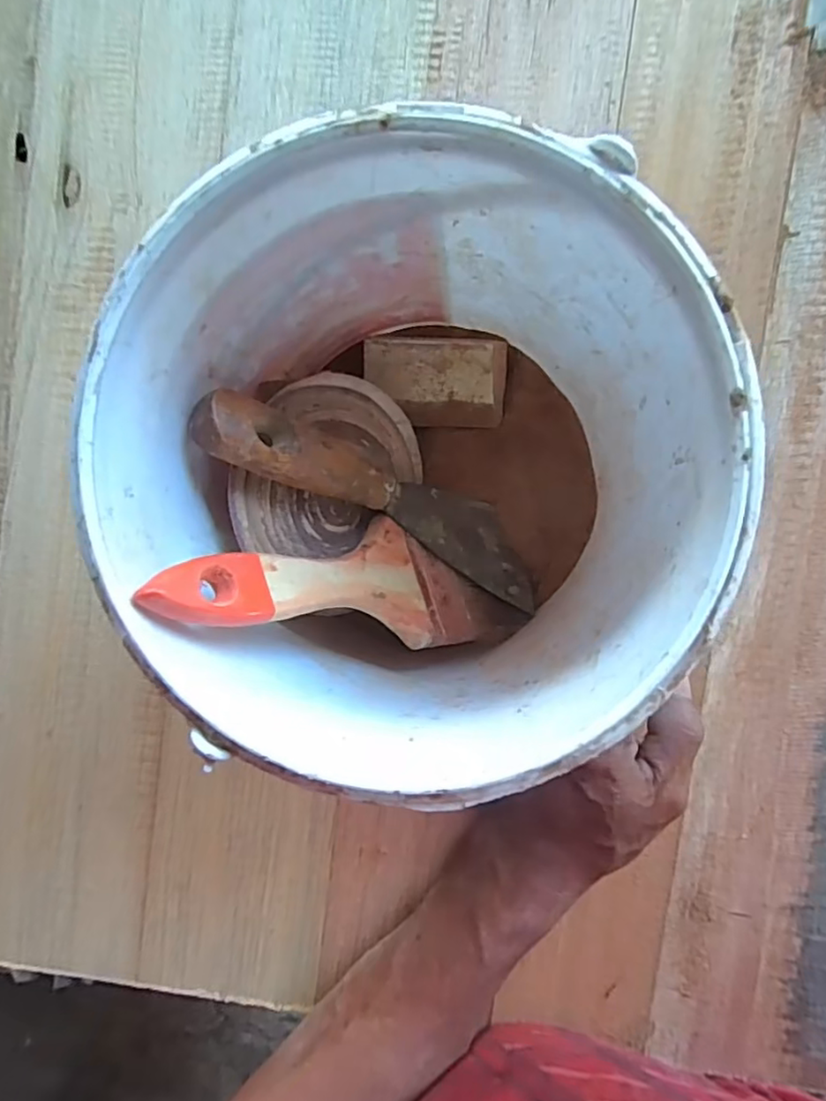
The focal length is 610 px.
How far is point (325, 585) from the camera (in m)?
0.233
